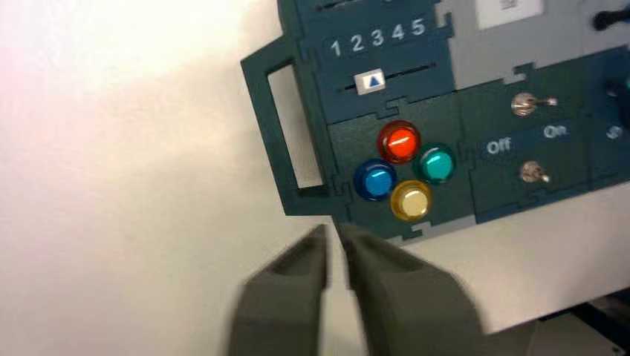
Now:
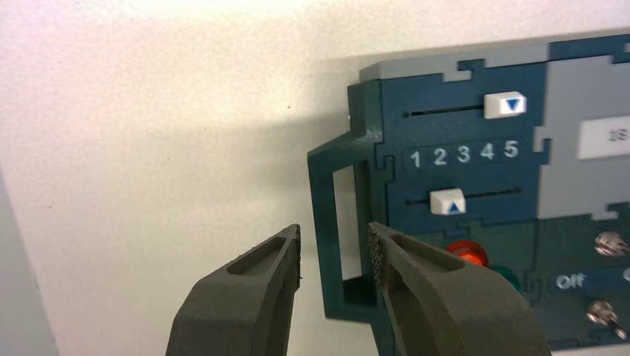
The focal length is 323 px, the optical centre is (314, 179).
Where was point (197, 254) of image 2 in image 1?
[77, 260]
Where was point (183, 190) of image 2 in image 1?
[45, 204]
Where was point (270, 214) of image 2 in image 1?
[131, 207]
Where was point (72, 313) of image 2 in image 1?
out of view
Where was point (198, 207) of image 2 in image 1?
[64, 216]
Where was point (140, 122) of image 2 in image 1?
out of view
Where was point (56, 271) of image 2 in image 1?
out of view
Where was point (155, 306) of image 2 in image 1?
[53, 318]
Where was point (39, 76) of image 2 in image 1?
out of view
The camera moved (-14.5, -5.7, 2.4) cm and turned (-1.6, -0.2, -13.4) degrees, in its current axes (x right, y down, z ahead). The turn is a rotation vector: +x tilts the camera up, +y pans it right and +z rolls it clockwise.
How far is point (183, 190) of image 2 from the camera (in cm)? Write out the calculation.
Same point in image 1: (45, 204)
Lens distortion: small
Without the rotation = (45, 204) rotated by (1.6, 0.2, 13.4) degrees = (49, 132)
Shift in x = 49 − 183 = -134 px
Pixels from centre = 49 − 314 = -265 px
Depth = (focal length × move right − pixels from centre × move ahead) / shift = (323 × (-14.5) − (-265) × 2.4) / (-134) = (-4683.5 − (-636)) / (-134) = -4047.5 / (-134) = 30.2 cm
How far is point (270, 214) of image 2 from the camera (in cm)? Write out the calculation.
Same point in image 1: (131, 207)
Lens distortion: small
Without the rotation = (131, 207) rotated by (1.6, 0.2, 13.4) degrees = (132, 155)
Shift in x = 132 − 270 = -138 px
Pixels from centre = 132 − 314 = -182 px
Depth = (focal length × move right − pixels from centre × move ahead) / shift = (323 × (-14.5) − (-182) × 2.4) / (-138) = (-4683.5 − (-436.8)) / (-138) = -4246.7 / (-138) = 30.8 cm
